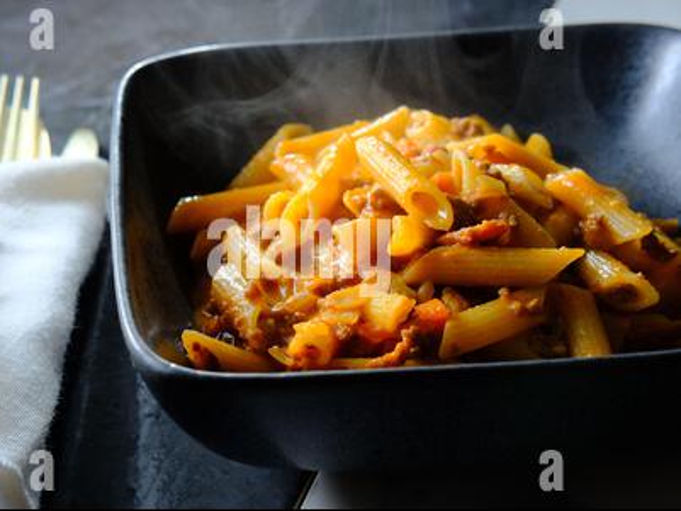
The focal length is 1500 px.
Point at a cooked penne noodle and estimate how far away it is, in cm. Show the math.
Position in the image: (489, 267)
Endpoints: (403, 272), (581, 255)
Span in the image = sqrt((581 - 403)^2 + (272 - 255)^2) = 179 px
True span ≈ 4.7 cm
Distance = focal length * true span / span in the image = 1500 * 4.7 / 179 = 39.4 cm
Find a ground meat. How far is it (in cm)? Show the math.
Position in the image: (479, 233)
Endpoints: (437, 241), (512, 226)
Span in the image = sqrt((512 - 437)^2 + (241 - 226)^2) = 76 px
True span ≈ 2.0 cm
Distance = focal length * true span / span in the image = 1500 * 2.0 / 76 = 39.5 cm
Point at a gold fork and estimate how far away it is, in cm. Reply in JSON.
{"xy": [0, 128], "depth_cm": 52.0}
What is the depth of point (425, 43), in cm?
49.3
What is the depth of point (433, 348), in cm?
39.1
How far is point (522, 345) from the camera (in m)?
0.40
